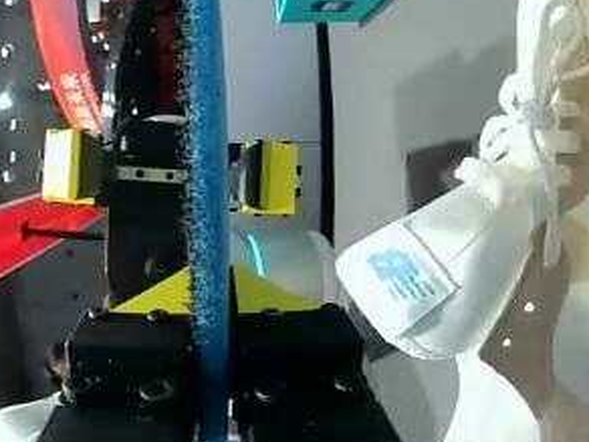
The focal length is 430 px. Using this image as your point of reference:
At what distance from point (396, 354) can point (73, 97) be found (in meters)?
6.334

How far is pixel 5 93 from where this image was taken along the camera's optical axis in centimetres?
532.8

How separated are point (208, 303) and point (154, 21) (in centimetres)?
273.1

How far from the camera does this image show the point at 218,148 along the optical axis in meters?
0.081

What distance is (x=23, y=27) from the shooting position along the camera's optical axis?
5419mm

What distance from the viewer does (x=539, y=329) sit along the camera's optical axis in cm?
13.9

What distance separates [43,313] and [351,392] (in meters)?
7.709

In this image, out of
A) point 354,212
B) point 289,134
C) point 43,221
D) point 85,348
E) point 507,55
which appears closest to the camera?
point 85,348

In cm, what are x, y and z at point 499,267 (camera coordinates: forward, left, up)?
(14.6, -7.6, -2.1)

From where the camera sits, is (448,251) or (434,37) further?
(434,37)

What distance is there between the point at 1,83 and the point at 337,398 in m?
7.090

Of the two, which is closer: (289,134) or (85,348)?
(85,348)

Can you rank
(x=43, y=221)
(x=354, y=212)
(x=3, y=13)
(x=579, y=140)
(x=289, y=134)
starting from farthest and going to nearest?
(x=43, y=221), (x=3, y=13), (x=289, y=134), (x=354, y=212), (x=579, y=140)

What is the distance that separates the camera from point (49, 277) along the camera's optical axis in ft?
20.706

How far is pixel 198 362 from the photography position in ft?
0.279

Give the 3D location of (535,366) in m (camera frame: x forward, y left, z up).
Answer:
(0.139, -0.092, -0.060)

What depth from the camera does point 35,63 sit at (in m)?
5.825

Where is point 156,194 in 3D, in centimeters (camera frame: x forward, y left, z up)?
(21.1, 7.0, 1.2)

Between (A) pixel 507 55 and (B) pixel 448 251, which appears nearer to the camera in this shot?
(B) pixel 448 251

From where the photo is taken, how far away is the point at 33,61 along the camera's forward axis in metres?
5.792

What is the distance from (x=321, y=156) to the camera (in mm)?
2655

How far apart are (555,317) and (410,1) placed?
0.418m

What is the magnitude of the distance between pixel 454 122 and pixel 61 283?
7.300m
